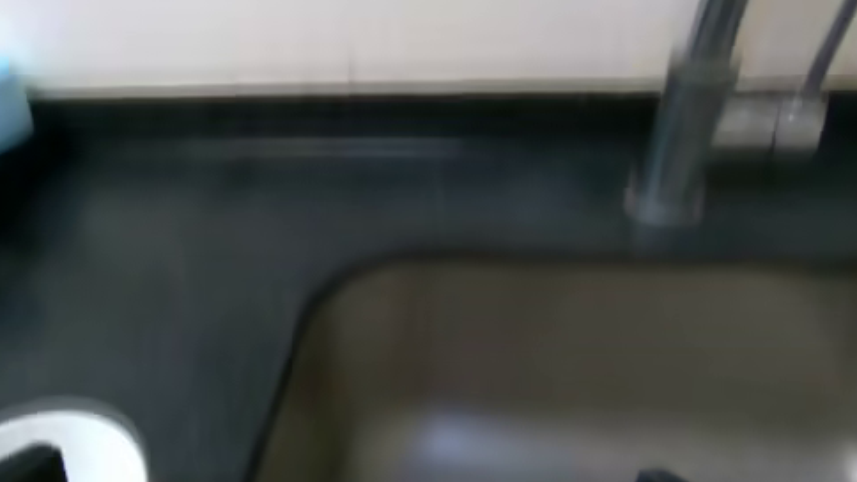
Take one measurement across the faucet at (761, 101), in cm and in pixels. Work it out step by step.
Actual size ≈ 9.9 cm
Edges: (670, 69), (824, 123)
Apparent size = √((824 - 670)² + (123 - 69)²) = 163 px
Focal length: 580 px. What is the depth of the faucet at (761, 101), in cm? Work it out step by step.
Distance = focal length · actual size / apparent size = 580 · 9.9 / 163 = 35.2 cm
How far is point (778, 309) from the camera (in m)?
0.354
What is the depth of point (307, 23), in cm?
45.0
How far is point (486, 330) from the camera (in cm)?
38.1
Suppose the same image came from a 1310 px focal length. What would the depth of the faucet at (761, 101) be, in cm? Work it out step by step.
Distance = focal length · actual size / apparent size = 1310 · 9.9 / 163 = 79.6 cm
